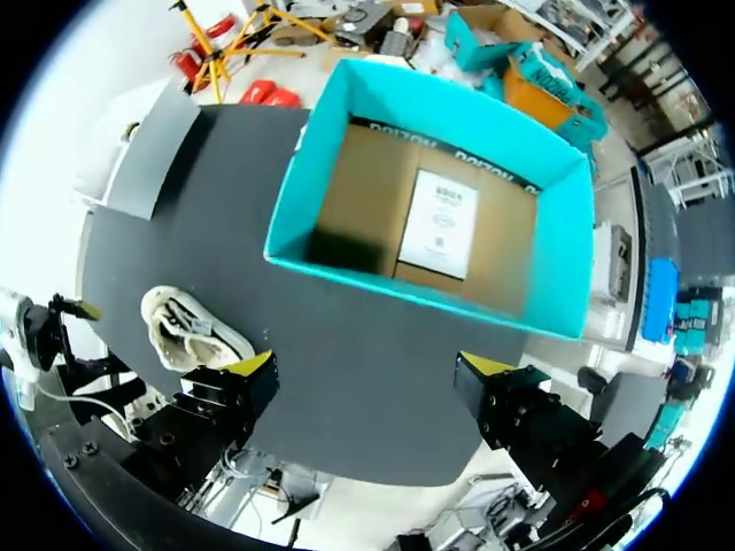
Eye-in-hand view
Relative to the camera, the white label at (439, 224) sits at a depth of 14.9in.
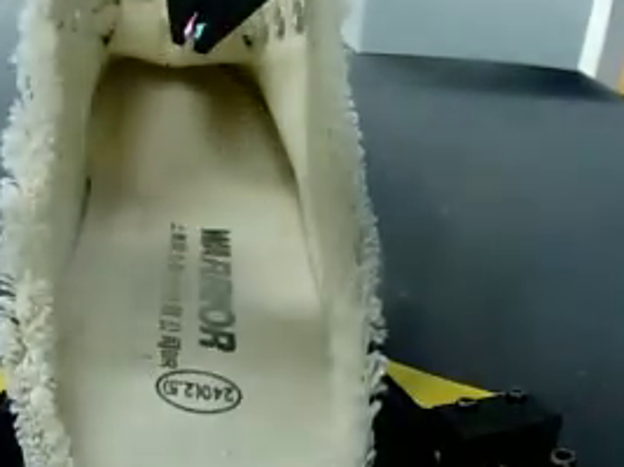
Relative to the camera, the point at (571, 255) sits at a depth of 8.0in.
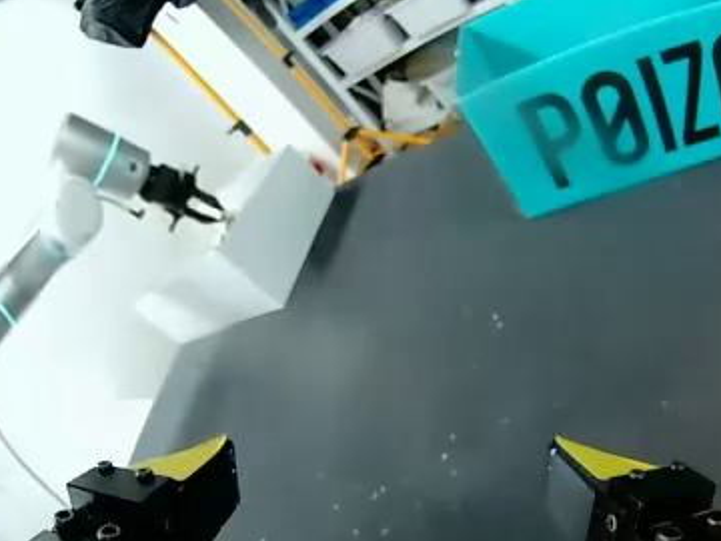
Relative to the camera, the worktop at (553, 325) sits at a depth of 12.7in.
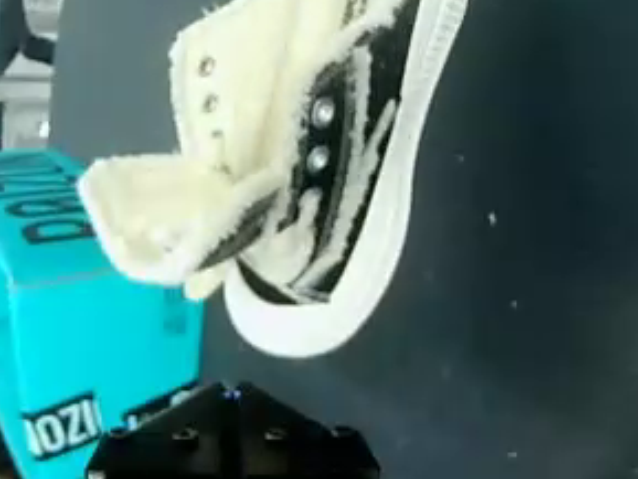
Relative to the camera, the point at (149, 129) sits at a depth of 15.6in.
